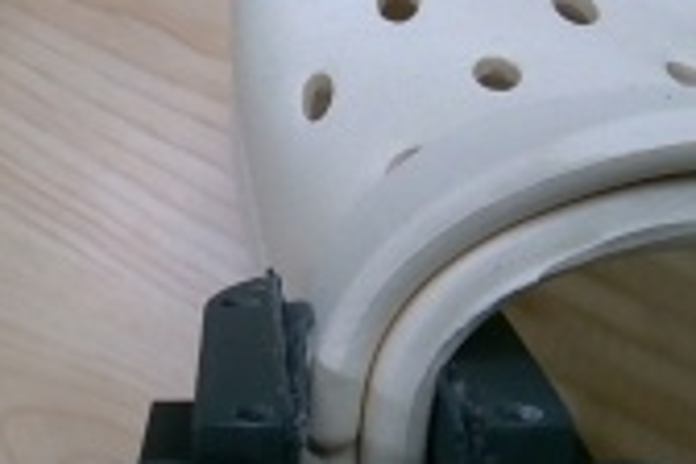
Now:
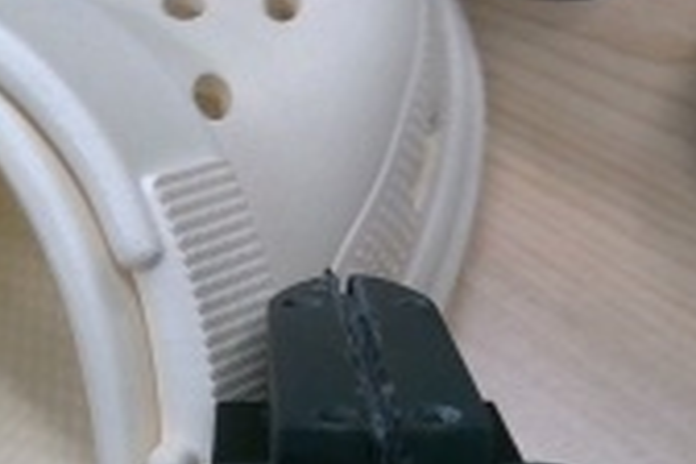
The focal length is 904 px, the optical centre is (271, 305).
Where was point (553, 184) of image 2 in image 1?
out of view
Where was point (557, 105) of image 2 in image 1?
out of view
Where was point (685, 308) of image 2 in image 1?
out of view
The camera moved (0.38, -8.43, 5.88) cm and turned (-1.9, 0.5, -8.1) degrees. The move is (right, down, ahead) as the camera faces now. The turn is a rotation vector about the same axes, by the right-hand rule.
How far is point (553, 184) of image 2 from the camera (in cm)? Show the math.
In image 1: out of view, so can't triangulate
Depth by eye ~ 18.7 cm
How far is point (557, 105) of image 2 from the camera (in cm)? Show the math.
In image 1: out of view, so can't triangulate
Depth by eye ~ 19.5 cm
